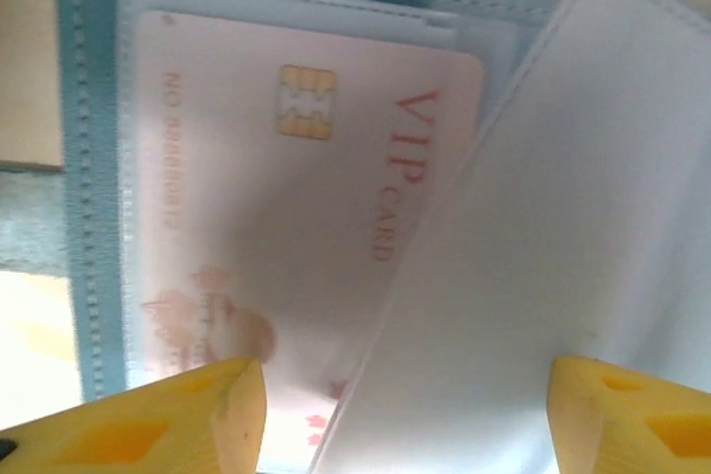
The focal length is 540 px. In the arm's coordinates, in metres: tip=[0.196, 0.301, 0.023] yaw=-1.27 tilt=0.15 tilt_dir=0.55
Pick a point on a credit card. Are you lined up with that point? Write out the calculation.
Credit card: pixel (322, 189)
Spot straight below the gripper: (407, 357)
Offset right in the image ≈ -0.014 m
Offset up in the image ≈ 0.034 m
Image right, in the arm's axes = (cos(yaw), sin(yaw)) = (cos(-1.27), sin(-1.27)) = (0.296, -0.955)
Image up, in the arm's axes = (-sin(yaw), cos(yaw)) = (0.955, 0.296)
Move = offset right · image right + offset up · image up = -0.014 · (0.296, -0.955) + 0.034 · (0.955, 0.296) = (0.028, 0.023) m
New position = tip + move = (0.196, 0.301) + (0.028, 0.023) = (0.224, 0.324) m
Distance to move = √(0.028² + 0.023²) = 0.036 m
Lined up (within 0.02 m)? 0.036 ≥ 0.02, so no
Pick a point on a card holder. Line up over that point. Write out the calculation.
Card holder: pixel (81, 119)
Spot straight below the gripper: (407, 357)
Offset right in the image ≈ -0.054 m
Offset up in the image ≈ 0.045 m
Image right, in the arm's axes = (cos(yaw), sin(yaw)) = (cos(-1.27), sin(-1.27)) = (0.296, -0.955)
Image up, in the arm's axes = (-sin(yaw), cos(yaw)) = (0.955, 0.296)
Move = offset right · image right + offset up · image up = -0.054 · (0.296, -0.955) + 0.045 · (0.955, 0.296) = (0.027, 0.065) m
New position = tip + move = (0.196, 0.301) + (0.027, 0.065) = (0.223, 0.366) m
Distance to move = √(0.027² + 0.065²) = 0.070 m
Already lined up (within 0.02 m)? 0.070 ≥ 0.02, so no
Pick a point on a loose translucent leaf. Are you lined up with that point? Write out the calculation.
Loose translucent leaf: pixel (581, 230)
Spot straight below the gripper: (407, 357)
Offset right in the image ≈ 0.031 m
Offset up in the image ≈ 0.025 m
Image right, in the arm's axes = (cos(yaw), sin(yaw)) = (cos(-1.27), sin(-1.27)) = (0.296, -0.955)
Image up, in the arm's axes = (-sin(yaw), cos(yaw)) = (0.955, 0.296)
Move = offset right · image right + offset up · image up = 0.031 · (0.296, -0.955) + 0.025 · (0.955, 0.296) = (0.033, -0.022) m
New position = tip + move = (0.196, 0.301) + (0.033, -0.022) = (0.229, 0.279) m
Distance to move = √(0.033² + (-0.022)²) = 0.040 m
Lined up (within 0.02 m)? 0.040 ≥ 0.02, so no
